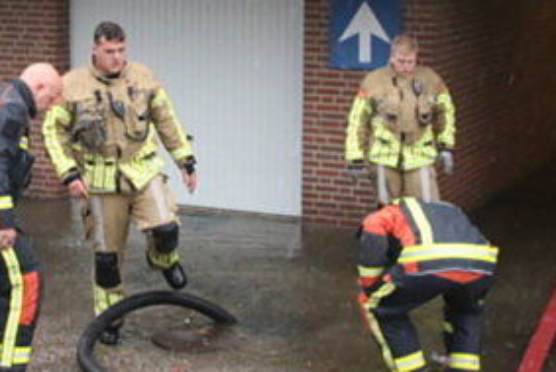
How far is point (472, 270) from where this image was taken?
6.20 meters

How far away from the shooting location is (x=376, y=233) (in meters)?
6.26

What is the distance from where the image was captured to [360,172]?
28.0ft

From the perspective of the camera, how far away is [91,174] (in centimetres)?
779

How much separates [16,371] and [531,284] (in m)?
4.05

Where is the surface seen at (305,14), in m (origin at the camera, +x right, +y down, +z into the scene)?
(0.23, -1.41, 10.97)

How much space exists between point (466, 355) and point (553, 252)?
4.05 meters

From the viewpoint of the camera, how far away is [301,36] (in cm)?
1116

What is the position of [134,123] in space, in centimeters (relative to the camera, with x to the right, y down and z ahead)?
(-84, -37, 772)

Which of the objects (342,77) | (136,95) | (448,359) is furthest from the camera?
(342,77)

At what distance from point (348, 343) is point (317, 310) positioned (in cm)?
79

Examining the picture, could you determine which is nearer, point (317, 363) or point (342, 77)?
point (317, 363)

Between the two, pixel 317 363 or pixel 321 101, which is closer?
pixel 317 363

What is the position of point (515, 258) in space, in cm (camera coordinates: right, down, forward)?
(178, 54, 1016)

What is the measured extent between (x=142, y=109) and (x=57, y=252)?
108 inches

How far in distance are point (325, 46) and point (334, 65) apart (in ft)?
0.60

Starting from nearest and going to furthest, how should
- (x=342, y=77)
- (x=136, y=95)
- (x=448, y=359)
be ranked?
1. (x=448, y=359)
2. (x=136, y=95)
3. (x=342, y=77)

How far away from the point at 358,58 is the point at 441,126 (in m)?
2.08

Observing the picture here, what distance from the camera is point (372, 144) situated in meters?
8.85

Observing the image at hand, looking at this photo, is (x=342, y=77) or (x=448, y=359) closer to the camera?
(x=448, y=359)

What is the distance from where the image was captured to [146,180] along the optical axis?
779cm

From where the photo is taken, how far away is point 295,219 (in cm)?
1144

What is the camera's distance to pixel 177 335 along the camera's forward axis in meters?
8.03
